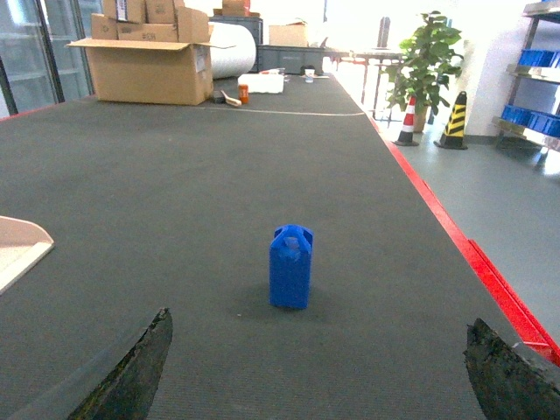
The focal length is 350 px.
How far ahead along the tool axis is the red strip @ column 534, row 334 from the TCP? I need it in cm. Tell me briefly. The approach-axis offset between the TCP and the red strip @ column 534, row 334 is 15.3 cm.
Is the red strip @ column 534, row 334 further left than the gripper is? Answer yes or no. no
